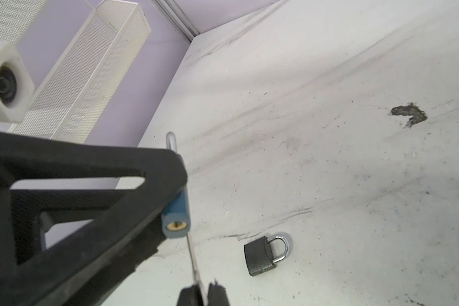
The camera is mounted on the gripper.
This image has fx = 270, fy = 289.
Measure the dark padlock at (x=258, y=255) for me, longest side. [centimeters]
4.9 centimeters.
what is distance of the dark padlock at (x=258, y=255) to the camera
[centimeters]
28.5 centimeters.
